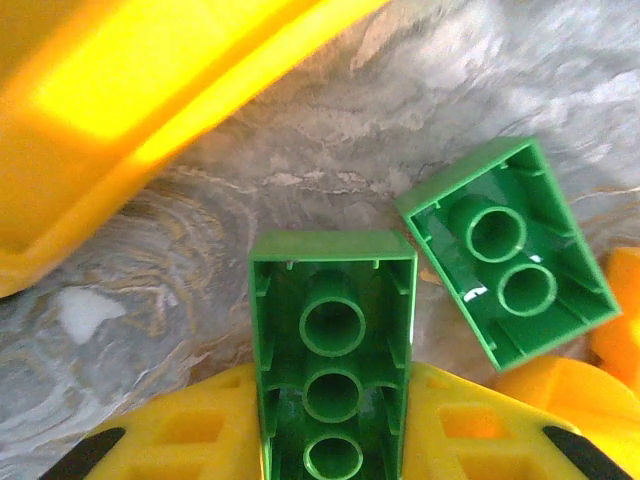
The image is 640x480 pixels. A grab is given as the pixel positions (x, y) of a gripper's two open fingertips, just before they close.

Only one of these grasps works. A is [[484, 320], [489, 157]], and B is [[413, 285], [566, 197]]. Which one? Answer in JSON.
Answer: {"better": "B", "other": "too_narrow"}

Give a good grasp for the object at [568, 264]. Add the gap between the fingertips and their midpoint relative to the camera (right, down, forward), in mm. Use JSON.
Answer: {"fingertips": [[400, 294], [582, 190]], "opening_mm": 54, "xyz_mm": [44, 1, 106]}

